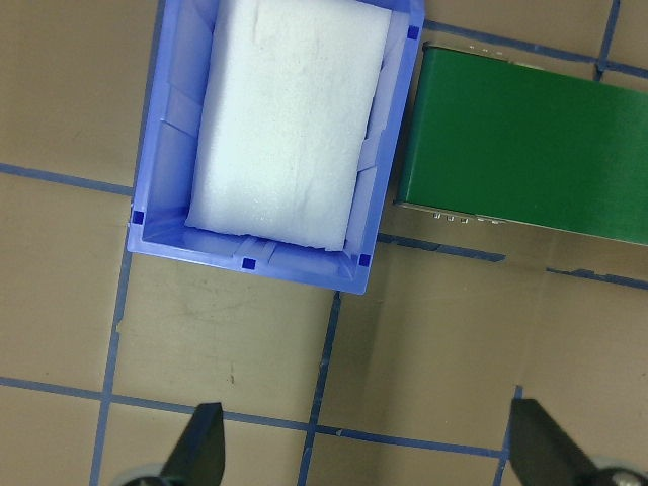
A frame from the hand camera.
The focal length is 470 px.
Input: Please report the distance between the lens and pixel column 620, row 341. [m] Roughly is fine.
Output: 0.57m.
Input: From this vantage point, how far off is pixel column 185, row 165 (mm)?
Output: 464mm.
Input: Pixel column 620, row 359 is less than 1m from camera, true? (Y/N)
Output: Y.
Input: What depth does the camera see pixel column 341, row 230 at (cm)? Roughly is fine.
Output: 50cm.
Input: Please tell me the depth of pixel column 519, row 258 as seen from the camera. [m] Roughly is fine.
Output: 0.55m.
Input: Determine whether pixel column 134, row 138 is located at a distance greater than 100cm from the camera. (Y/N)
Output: N.
